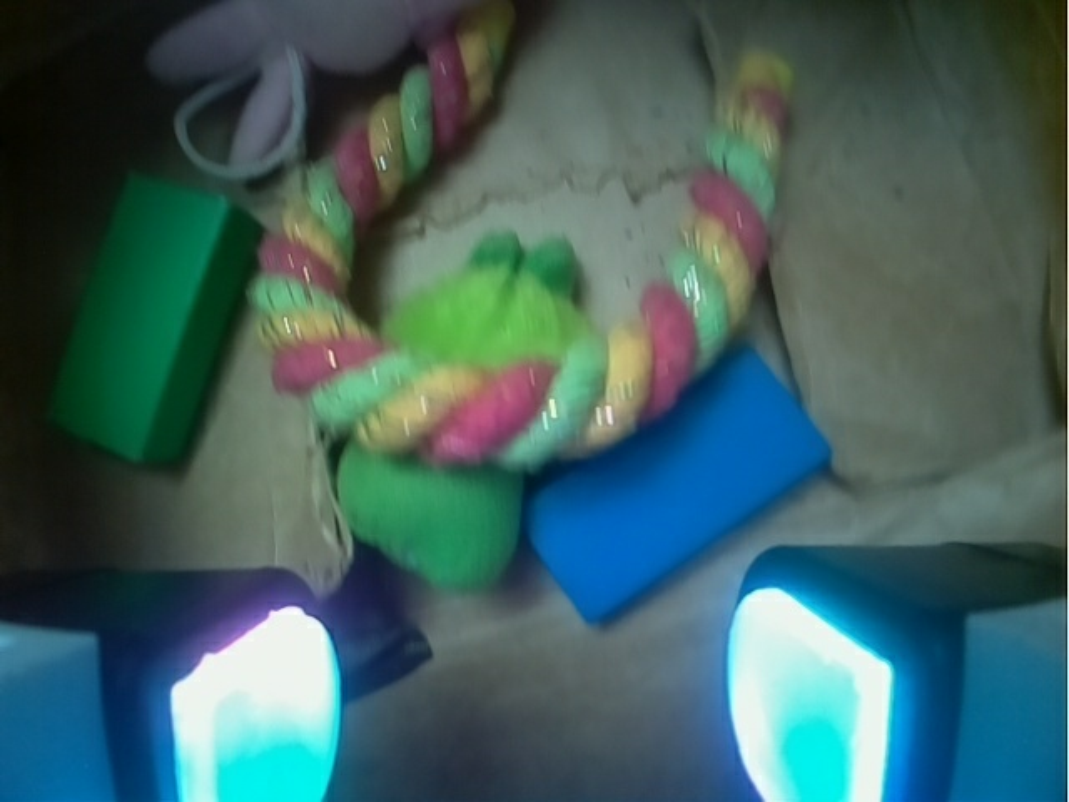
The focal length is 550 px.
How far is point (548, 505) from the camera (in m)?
0.114
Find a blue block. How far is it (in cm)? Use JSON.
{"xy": [677, 485], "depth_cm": 11.2}
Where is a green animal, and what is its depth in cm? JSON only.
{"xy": [485, 321], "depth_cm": 10.6}
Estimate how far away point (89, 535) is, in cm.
13.6
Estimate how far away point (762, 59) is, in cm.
11.9
